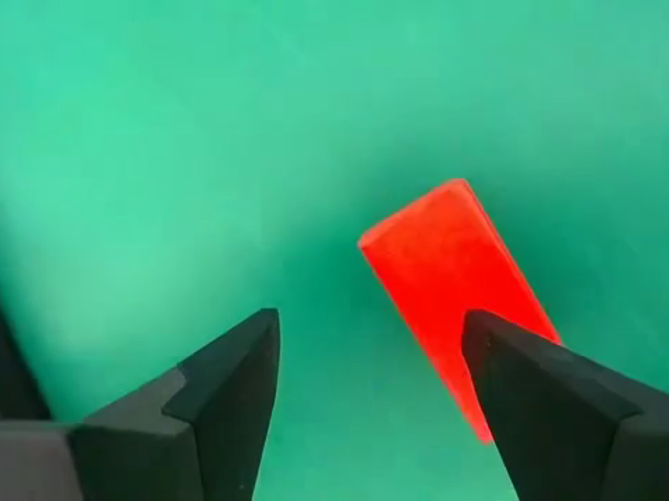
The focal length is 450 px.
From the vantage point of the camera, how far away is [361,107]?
0.15m

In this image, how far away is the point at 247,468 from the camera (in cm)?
8.1

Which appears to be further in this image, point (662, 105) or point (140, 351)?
point (140, 351)

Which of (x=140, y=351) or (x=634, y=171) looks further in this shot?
(x=140, y=351)

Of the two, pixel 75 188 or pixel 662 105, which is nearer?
pixel 662 105

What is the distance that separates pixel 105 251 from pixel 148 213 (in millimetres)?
24

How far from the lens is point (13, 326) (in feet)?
0.61

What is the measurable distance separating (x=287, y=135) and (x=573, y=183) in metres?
0.09

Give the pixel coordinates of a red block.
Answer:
[448, 272]

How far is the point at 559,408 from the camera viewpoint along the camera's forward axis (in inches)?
2.70

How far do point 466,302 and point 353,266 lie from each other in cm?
4.4

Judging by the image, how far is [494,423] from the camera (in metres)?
0.09

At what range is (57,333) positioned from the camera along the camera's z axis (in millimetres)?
180

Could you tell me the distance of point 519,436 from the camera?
81 mm

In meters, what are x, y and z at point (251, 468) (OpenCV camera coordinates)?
(-0.016, 0.041, 0.084)

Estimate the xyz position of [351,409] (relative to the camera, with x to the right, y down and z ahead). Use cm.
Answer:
(0.6, 5.8, 16.4)

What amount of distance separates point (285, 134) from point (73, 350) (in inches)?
4.81

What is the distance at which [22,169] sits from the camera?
172 mm
